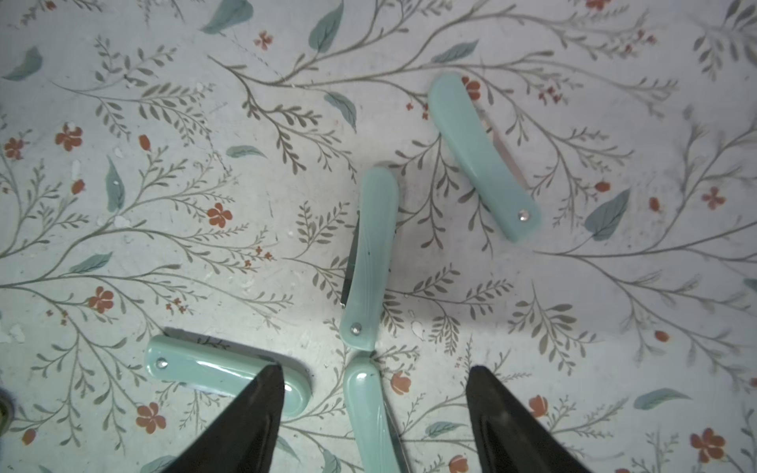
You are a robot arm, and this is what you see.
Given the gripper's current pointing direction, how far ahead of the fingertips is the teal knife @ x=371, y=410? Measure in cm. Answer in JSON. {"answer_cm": 3.3}
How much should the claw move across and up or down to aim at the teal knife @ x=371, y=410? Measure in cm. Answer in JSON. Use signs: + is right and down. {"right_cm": -0.3, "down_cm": 7.0}
